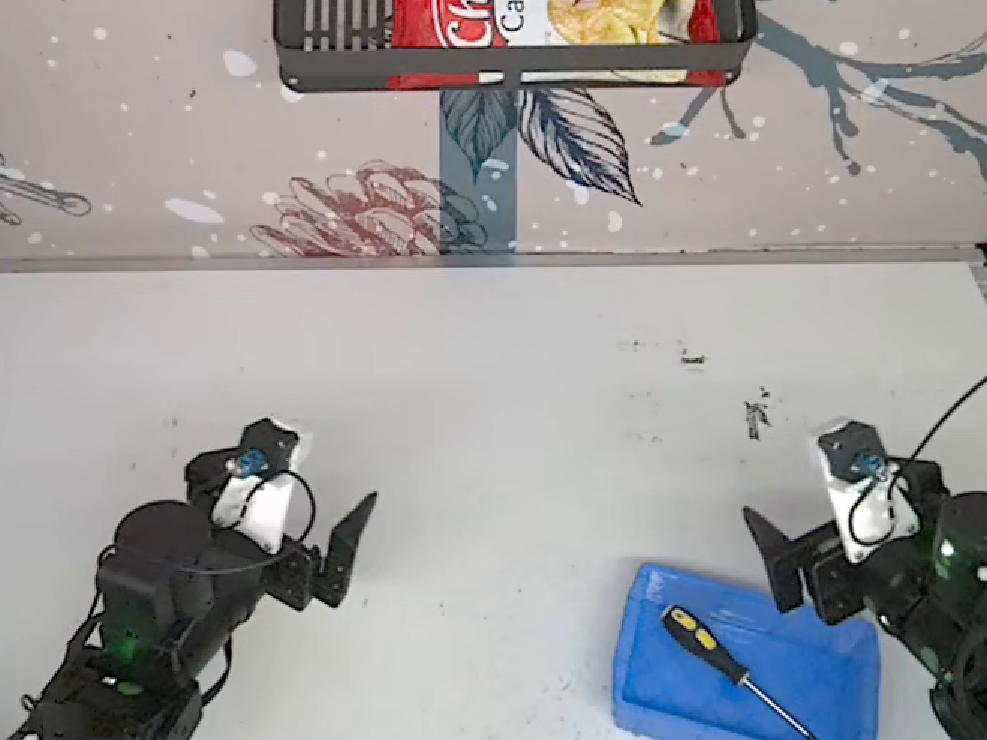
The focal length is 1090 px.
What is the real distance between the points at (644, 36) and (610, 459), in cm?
40.5
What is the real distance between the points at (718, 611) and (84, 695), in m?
0.538
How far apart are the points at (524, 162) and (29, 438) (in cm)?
59.1
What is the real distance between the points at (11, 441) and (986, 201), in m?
1.086
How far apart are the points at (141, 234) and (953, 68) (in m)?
0.886
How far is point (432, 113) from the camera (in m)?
1.133
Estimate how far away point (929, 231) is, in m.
1.247
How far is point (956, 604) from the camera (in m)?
0.640
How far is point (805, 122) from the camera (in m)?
1.152
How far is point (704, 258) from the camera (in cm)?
126.8
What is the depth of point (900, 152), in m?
1.176
